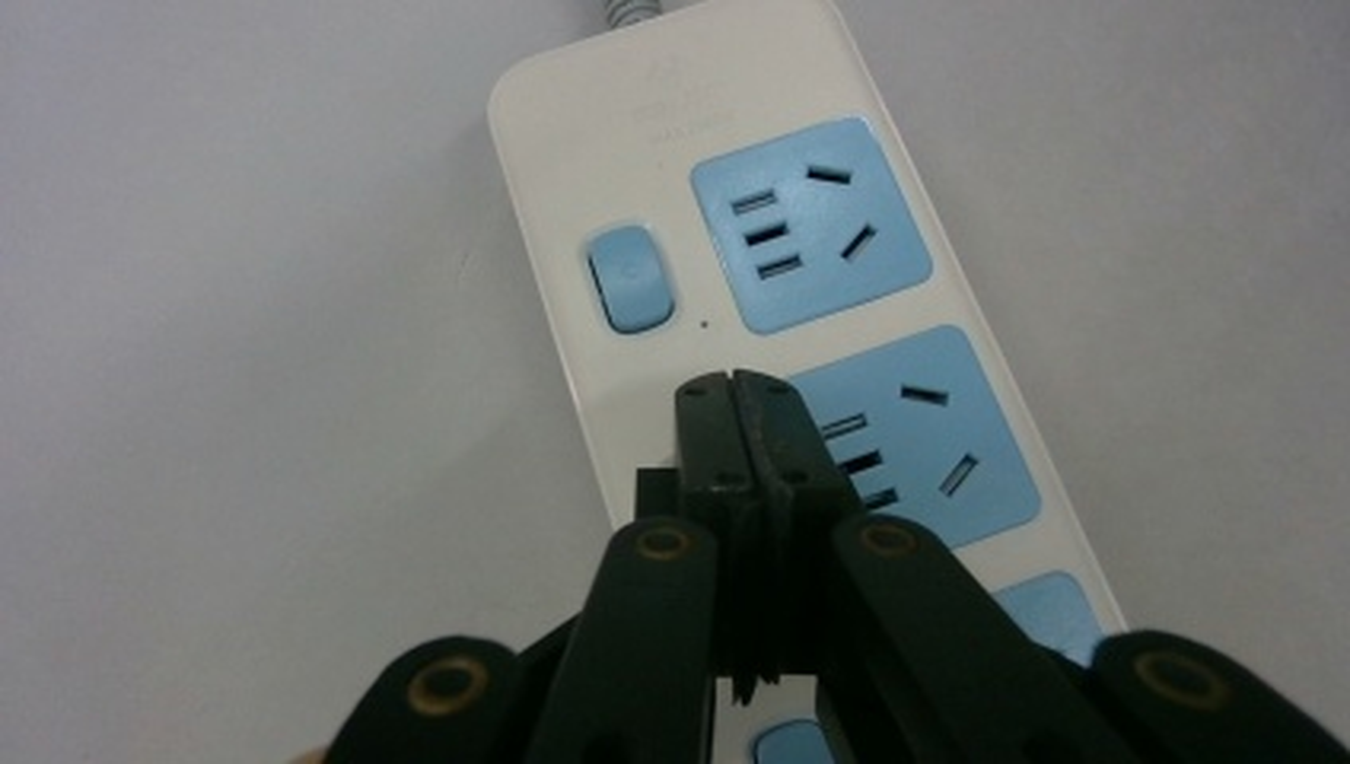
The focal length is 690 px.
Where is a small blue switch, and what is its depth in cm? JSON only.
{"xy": [625, 268], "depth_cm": 12.0}
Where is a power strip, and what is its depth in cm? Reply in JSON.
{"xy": [737, 246], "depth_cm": 12.2}
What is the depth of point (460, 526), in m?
0.141
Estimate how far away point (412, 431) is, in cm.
14.6
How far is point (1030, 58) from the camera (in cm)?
16.2
